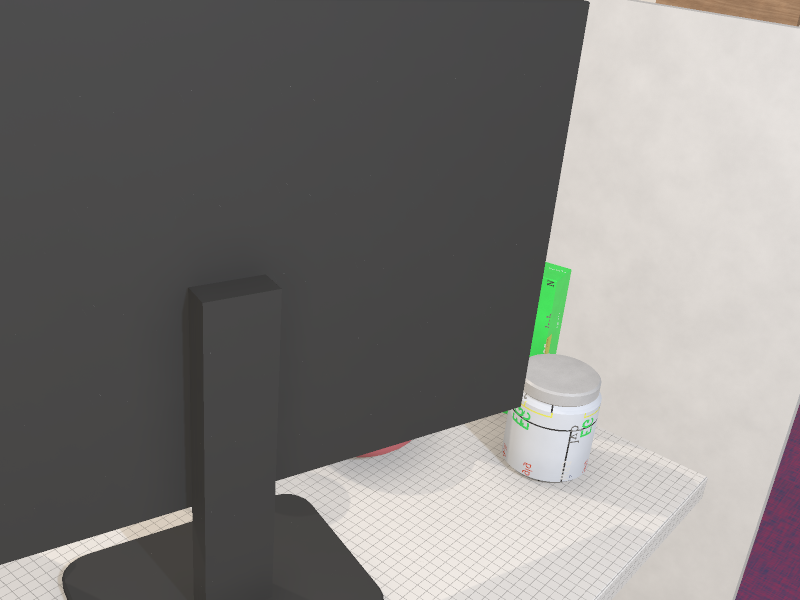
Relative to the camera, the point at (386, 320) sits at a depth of 68.5 centimetres.
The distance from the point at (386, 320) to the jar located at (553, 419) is 24.6 centimetres.
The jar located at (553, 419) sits 84.7 centimetres from the camera.
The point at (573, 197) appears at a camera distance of 125.1 centimetres.
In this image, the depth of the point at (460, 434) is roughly 95.0 centimetres.
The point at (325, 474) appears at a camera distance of 86.7 centimetres.
